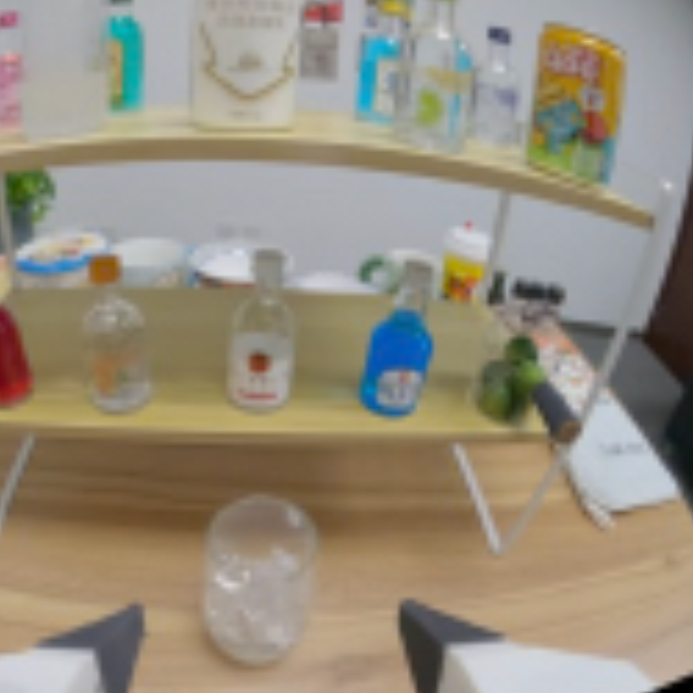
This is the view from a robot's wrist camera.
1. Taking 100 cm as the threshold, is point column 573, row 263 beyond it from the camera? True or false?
True.
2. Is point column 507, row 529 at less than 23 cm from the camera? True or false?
False.
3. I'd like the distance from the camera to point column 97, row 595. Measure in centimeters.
31.1
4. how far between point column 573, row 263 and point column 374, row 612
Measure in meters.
2.512
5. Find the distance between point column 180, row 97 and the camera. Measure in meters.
1.681
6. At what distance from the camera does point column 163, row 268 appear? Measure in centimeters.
62.2
